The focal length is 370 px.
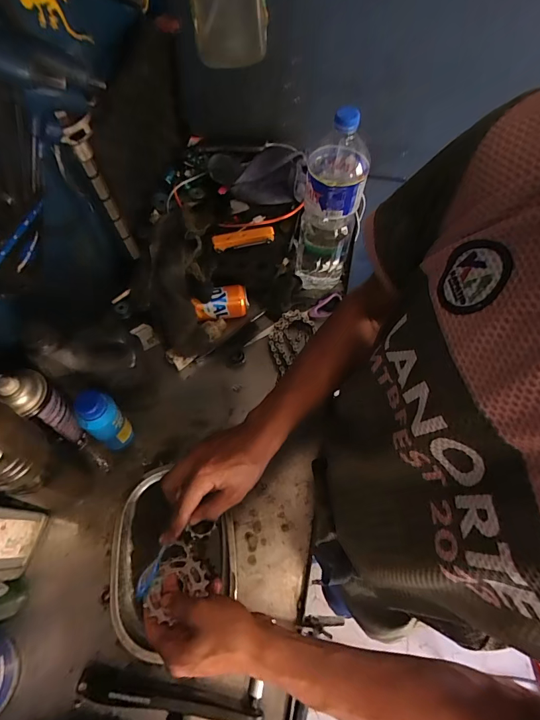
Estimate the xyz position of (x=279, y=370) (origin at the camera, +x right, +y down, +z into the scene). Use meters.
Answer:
(0.017, 0.018, 0.627)

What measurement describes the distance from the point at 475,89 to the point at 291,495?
0.81 m

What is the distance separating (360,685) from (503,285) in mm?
350

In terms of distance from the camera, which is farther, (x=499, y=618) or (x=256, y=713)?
(x=256, y=713)

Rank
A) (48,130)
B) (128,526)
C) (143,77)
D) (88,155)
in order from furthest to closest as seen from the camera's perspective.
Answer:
(143,77) > (128,526) > (88,155) > (48,130)

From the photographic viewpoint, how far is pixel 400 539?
0.32 m

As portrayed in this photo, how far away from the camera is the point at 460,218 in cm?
24.4

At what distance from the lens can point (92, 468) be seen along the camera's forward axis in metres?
0.55

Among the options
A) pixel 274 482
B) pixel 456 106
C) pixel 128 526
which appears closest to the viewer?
pixel 128 526

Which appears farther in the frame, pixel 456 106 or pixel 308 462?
pixel 456 106

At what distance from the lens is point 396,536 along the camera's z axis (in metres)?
0.33

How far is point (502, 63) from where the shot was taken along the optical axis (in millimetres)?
661

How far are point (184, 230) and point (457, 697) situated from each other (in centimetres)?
67.3

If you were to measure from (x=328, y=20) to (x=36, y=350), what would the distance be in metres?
0.71

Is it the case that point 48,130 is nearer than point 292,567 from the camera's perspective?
Yes

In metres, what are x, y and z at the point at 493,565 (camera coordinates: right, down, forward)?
(0.134, 0.123, 0.223)

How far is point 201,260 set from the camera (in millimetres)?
662

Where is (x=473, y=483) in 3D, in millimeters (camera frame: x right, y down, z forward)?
(134, 82, 245)

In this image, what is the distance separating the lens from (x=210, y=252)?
2.204ft

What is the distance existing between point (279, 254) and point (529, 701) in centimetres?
62.8

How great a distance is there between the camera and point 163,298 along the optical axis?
61.8cm

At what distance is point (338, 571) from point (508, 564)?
11.44 inches

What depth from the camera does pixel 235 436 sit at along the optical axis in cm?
44.4
